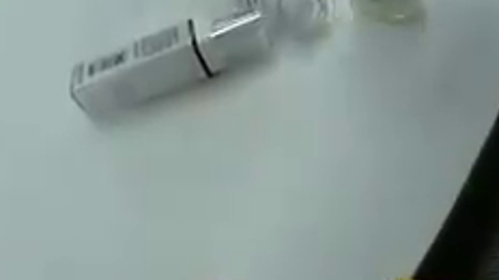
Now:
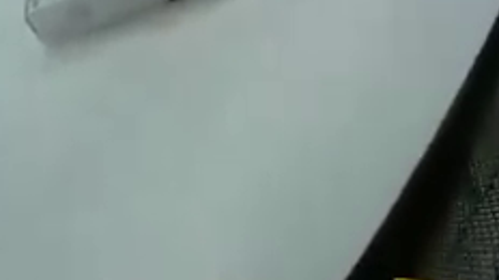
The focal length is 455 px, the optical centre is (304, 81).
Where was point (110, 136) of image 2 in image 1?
[156, 206]
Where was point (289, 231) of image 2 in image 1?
out of view
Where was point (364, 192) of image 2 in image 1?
[395, 252]
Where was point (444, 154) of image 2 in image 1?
[469, 212]
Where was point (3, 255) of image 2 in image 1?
out of view
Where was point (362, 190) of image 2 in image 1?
[393, 250]
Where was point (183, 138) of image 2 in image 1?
[225, 208]
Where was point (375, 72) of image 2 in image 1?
[402, 139]
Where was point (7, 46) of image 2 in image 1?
[52, 119]
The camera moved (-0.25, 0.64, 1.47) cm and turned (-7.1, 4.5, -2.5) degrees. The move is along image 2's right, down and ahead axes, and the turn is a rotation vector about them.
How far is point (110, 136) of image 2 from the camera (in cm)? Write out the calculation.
Match in image 1: (156, 206)
Lens distortion: too large to triangulate
Depth ≈ 19.2 cm
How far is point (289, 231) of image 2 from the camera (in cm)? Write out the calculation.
Match in image 1: out of view, so can't triangulate
Depth ≈ 16.3 cm
